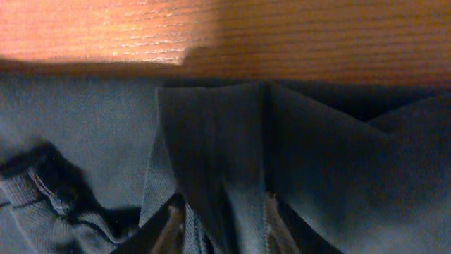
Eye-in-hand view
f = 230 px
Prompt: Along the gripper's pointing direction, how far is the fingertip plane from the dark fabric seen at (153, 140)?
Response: 1.5 centimetres.

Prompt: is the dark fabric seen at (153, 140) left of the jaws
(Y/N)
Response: Y.

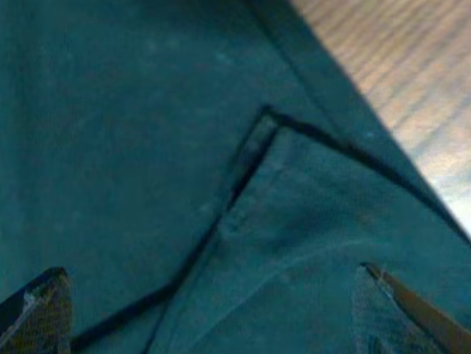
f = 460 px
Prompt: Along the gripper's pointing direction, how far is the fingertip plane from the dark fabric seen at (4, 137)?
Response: 13.8 centimetres.

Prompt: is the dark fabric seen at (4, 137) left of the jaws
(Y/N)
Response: Y.

